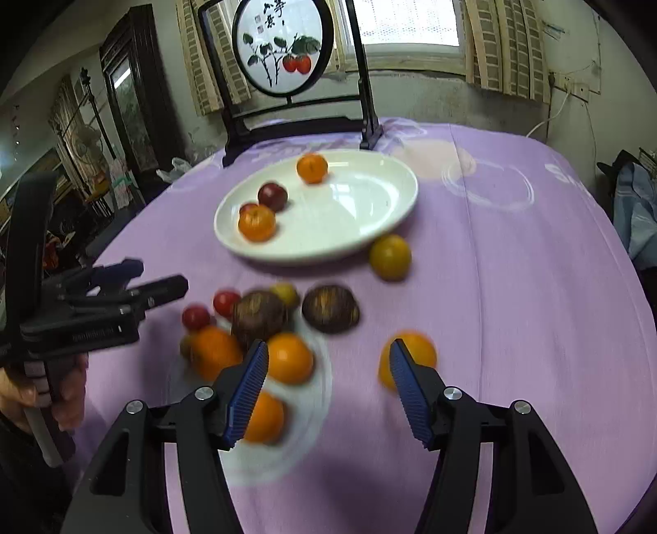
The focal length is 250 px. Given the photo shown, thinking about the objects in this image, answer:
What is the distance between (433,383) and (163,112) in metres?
1.81

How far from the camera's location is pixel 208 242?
1.041 ft

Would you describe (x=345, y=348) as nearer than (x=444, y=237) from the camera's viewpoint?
Yes

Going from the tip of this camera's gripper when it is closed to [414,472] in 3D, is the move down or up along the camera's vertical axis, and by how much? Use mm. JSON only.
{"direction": "down", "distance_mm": 83}

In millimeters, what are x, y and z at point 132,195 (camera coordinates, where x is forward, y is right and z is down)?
(1394, -1489, -636)

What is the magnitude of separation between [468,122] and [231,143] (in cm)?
92.6

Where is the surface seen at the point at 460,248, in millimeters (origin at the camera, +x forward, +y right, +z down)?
(233, 132, -32)

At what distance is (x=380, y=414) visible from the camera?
15.0 cm

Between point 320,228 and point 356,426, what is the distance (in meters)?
0.21

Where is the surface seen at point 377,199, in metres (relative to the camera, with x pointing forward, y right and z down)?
(0.302, 0.059, -0.100)

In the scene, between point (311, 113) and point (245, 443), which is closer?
point (245, 443)

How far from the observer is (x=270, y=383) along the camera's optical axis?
0.18 m

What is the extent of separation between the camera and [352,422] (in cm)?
14.9

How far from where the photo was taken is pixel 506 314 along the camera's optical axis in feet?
0.57

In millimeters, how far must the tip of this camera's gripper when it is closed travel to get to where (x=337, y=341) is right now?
65

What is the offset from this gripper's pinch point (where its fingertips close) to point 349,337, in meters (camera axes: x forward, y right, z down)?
(0.065, 0.014, 0.008)

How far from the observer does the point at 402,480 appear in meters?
0.12

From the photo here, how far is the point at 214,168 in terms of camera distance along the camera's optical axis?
533 millimetres

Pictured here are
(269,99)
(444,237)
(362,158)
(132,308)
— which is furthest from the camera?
(269,99)

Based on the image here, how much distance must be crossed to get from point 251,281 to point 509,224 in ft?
0.98

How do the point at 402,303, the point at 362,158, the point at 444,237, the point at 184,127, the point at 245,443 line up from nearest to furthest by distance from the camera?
the point at 245,443 → the point at 402,303 → the point at 444,237 → the point at 362,158 → the point at 184,127

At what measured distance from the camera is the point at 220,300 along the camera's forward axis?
209 mm

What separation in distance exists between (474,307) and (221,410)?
19.7cm

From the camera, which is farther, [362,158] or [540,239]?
[362,158]

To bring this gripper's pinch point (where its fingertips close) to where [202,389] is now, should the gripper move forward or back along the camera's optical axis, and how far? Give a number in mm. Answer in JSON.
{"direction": "back", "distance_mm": 55}

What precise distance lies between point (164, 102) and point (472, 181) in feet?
5.72

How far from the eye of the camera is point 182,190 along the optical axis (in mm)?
471
